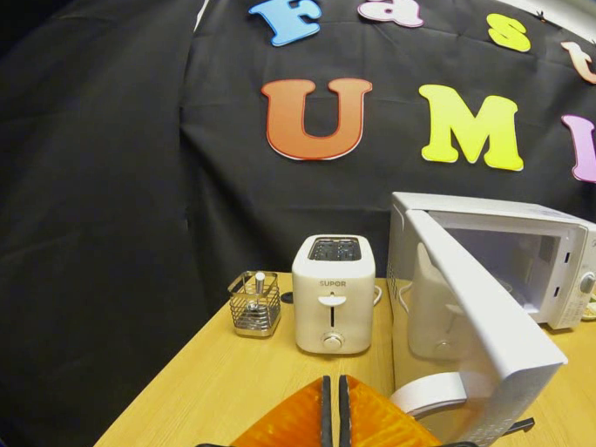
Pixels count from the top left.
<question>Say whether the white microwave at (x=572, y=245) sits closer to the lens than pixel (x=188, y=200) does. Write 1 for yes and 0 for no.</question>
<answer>1</answer>
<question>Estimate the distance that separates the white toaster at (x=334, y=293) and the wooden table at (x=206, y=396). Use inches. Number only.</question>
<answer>9.7</answer>
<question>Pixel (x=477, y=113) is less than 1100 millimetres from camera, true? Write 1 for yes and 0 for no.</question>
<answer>1</answer>
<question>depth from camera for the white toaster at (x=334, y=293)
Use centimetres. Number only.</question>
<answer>36.3</answer>
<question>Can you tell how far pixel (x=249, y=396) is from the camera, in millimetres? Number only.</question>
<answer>298</answer>
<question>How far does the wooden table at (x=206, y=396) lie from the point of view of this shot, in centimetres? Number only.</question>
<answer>29.7</answer>
